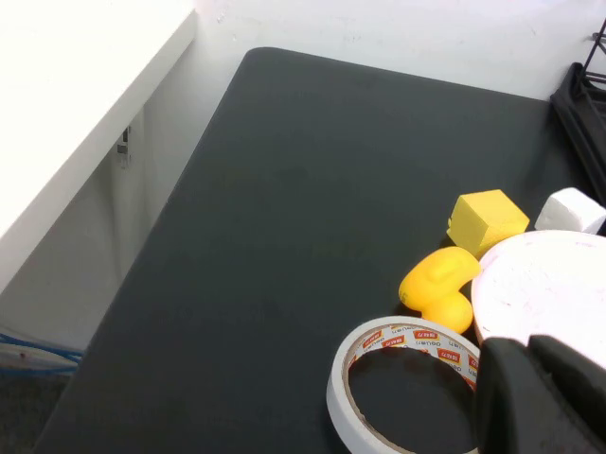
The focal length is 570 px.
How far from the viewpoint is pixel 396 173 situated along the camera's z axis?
490 mm

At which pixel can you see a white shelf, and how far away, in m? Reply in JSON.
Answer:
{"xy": [76, 103], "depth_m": 0.498}

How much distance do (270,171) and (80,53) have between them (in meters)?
0.257

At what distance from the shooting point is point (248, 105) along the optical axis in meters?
0.546

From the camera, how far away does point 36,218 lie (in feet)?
1.297

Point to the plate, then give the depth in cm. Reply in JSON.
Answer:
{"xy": [550, 285], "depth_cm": 40.4}

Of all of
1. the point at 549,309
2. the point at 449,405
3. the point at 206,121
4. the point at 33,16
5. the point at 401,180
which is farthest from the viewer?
the point at 206,121

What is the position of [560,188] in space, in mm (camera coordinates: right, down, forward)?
(232, -41, 513)

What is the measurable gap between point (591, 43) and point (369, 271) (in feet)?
1.435

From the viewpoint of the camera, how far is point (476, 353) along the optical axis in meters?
0.321

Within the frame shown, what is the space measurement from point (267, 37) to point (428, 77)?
194mm

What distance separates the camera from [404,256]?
405 mm

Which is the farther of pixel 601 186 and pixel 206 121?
pixel 206 121

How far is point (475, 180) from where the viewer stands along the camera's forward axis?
19.76 inches

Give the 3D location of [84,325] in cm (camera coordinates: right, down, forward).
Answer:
(-38.4, 16.3, 102.9)

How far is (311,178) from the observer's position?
46.5 centimetres

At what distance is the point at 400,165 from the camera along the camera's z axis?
502 mm

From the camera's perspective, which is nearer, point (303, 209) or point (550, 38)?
point (303, 209)

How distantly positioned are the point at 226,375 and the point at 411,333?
10.9 cm
